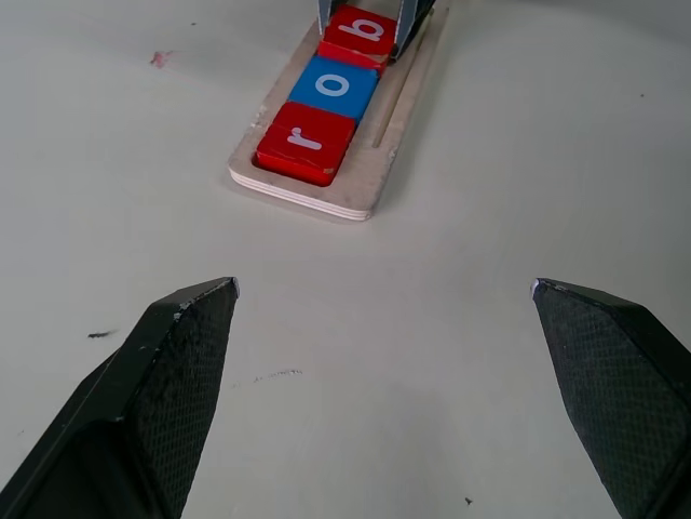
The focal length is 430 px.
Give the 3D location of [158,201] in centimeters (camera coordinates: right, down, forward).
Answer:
(-6.8, -2.1, 15.6)

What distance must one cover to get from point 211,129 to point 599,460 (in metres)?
0.166

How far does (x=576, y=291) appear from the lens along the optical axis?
0.087m

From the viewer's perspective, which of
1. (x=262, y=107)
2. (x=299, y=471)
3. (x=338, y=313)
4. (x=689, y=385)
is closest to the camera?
(x=689, y=385)

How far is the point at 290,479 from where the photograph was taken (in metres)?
0.115

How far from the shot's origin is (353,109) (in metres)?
0.176

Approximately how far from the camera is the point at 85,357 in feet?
0.419

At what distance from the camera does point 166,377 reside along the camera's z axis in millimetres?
65

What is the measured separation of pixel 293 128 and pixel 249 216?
0.040 m

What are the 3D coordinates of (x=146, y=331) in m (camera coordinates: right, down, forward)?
(-0.032, 0.012, 0.068)

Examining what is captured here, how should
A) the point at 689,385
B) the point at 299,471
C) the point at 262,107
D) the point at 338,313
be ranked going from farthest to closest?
1. the point at 262,107
2. the point at 338,313
3. the point at 299,471
4. the point at 689,385

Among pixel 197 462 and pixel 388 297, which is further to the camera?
pixel 388 297

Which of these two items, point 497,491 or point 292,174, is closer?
point 497,491

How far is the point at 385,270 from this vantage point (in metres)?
0.151

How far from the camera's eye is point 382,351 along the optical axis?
0.137 metres

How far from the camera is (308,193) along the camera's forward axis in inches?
6.21

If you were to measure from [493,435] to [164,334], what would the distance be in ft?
0.333

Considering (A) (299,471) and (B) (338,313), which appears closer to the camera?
(A) (299,471)

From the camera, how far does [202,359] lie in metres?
0.079

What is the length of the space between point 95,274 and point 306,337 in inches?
2.90

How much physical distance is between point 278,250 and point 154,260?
42mm

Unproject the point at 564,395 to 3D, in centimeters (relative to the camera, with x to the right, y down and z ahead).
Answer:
(4.5, 2.8, 8.7)

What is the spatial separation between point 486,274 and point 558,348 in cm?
6.5
